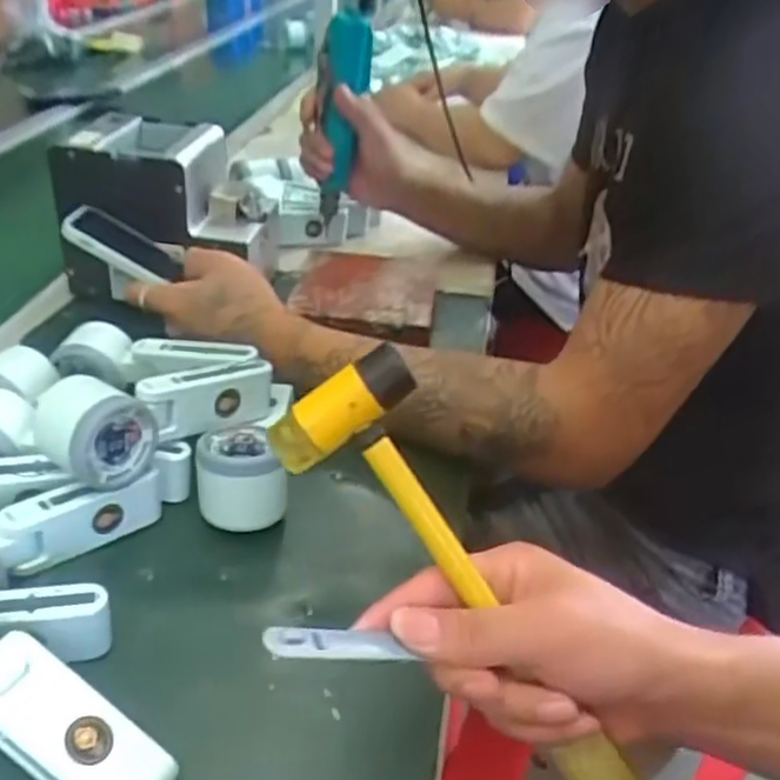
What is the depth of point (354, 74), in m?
0.779
